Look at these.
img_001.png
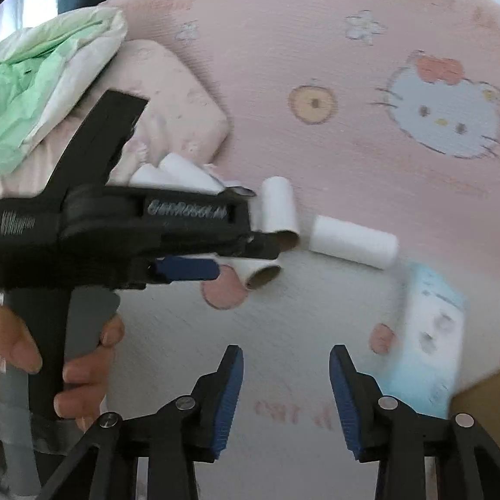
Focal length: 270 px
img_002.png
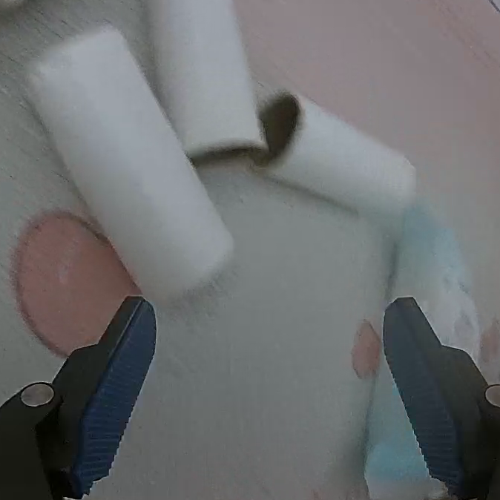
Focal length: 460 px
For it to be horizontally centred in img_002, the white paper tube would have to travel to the right.
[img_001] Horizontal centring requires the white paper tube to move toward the left.
